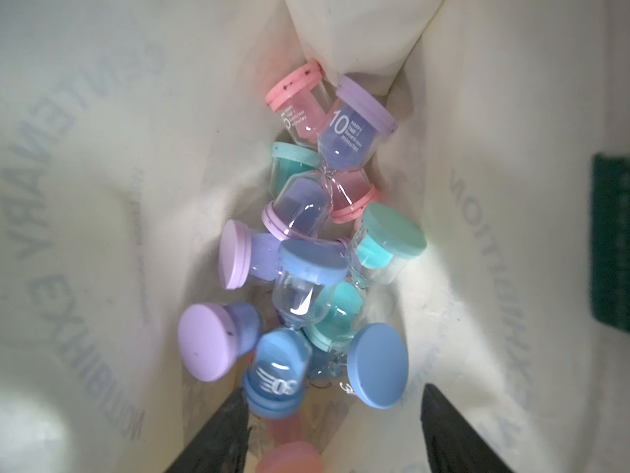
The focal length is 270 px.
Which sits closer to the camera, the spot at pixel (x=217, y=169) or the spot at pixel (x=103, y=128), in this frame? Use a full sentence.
In this photo, of the spot at pixel (x=217, y=169) and the spot at pixel (x=103, y=128), the one closer to the camera is the spot at pixel (x=103, y=128).
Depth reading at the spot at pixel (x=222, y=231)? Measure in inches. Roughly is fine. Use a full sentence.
The spot at pixel (x=222, y=231) is at a depth of 7 inches.
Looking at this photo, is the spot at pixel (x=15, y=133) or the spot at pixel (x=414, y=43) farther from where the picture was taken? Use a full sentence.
Ranking the spot at pixel (x=15, y=133) and the spot at pixel (x=414, y=43) by depth, the farther comes out as the spot at pixel (x=414, y=43).
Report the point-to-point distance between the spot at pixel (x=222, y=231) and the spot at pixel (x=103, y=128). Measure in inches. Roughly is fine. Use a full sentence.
The vector from the spot at pixel (x=222, y=231) to the spot at pixel (x=103, y=128) has a length of 4 inches.
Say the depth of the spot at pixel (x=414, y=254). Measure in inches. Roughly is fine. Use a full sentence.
From the viewpoint of this photo, the spot at pixel (x=414, y=254) is 6 inches away.
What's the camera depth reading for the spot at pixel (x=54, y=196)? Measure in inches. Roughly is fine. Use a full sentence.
The estimated depth of the spot at pixel (x=54, y=196) from the camera is 4 inches.
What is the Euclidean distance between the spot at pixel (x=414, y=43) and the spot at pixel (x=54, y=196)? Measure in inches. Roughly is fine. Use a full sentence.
The spot at pixel (x=414, y=43) and the spot at pixel (x=54, y=196) sit about 7 inches from each other.
